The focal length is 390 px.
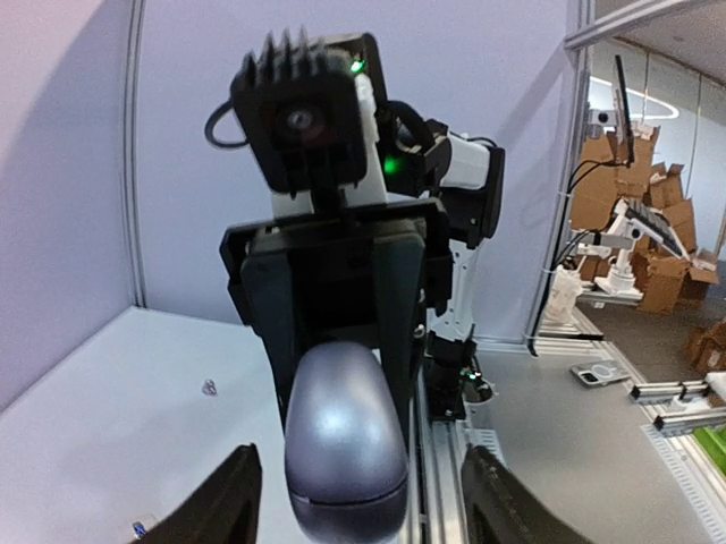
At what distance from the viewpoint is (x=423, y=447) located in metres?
0.567

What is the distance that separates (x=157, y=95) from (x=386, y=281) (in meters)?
0.906

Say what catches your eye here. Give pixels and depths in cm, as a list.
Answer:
- case (346,443): 7.2 cm

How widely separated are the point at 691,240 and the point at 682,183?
0.670 meters

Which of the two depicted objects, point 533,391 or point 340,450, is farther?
point 533,391

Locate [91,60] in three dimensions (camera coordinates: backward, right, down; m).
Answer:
(-0.605, -0.574, -0.439)

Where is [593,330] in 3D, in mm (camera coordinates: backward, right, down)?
(-984, 688, 190)

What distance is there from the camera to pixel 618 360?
824 millimetres

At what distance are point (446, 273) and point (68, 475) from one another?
594mm

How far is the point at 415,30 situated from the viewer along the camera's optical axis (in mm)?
694

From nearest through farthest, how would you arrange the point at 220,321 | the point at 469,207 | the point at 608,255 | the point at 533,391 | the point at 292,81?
the point at 292,81 < the point at 469,207 < the point at 533,391 < the point at 220,321 < the point at 608,255

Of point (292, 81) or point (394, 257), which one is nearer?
point (292, 81)

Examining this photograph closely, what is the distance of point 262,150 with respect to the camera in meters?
0.114

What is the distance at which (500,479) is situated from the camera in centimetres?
7.4

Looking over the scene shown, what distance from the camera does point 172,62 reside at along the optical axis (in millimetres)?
746

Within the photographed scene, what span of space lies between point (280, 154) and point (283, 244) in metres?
0.044

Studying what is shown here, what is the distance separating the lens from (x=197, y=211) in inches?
33.85

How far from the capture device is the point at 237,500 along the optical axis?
7.9 centimetres
